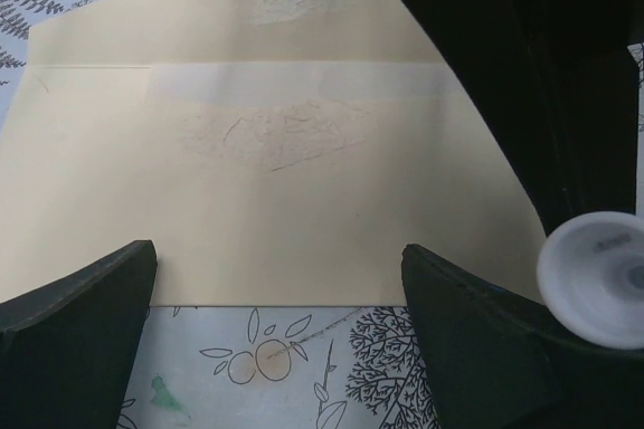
Question: Should the TCP slide left or right to align with the small white cap?
Answer: Right

Question: What distance is the small white cap from the camera at? Give it in cm.
Answer: 7.0 centimeters

